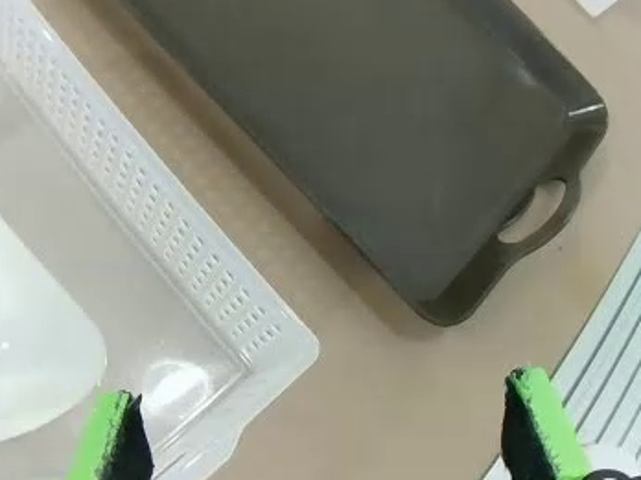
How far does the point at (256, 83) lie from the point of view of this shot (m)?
0.45
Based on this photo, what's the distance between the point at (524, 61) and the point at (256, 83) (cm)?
24
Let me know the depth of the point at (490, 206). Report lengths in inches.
19
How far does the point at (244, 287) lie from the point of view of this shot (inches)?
13
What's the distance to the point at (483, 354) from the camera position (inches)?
17
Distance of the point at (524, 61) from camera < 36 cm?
Nope.
